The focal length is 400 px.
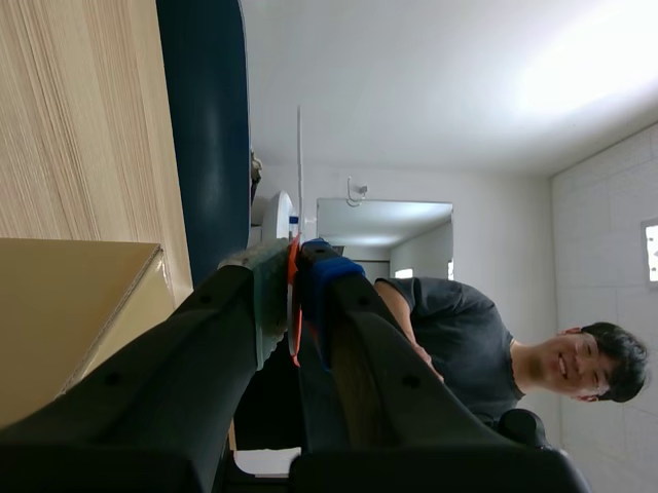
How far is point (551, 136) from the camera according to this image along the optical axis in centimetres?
208.2

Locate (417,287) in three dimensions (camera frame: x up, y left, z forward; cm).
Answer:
(-11.1, -21.1, 102.8)

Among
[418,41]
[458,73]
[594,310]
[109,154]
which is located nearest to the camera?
[109,154]

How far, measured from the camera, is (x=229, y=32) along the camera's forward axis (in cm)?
49.8

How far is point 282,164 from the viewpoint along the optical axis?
2638 millimetres

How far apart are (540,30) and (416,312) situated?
3.458ft

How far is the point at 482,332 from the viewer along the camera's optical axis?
103.8 centimetres

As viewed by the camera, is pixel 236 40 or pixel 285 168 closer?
pixel 236 40

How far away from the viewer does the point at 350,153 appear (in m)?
2.415

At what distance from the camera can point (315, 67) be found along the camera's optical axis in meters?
1.589

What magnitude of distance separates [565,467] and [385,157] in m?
2.502

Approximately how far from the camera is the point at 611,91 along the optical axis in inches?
65.41

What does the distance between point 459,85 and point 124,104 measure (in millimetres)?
1590

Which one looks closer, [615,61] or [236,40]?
[236,40]

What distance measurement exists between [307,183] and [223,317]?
258.6 centimetres

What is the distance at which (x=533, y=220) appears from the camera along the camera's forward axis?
2634mm

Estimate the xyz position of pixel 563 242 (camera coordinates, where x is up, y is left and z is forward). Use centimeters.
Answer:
(0.5, -144.0, 251.6)

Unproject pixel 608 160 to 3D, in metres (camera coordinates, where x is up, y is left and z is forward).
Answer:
(0.452, -1.485, 2.164)

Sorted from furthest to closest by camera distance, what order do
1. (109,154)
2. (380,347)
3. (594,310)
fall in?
(594,310), (109,154), (380,347)

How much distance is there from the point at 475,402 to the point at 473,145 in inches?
63.25

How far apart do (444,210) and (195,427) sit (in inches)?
107.22

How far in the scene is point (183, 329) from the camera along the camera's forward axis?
7.6cm

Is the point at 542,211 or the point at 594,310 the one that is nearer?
the point at 594,310
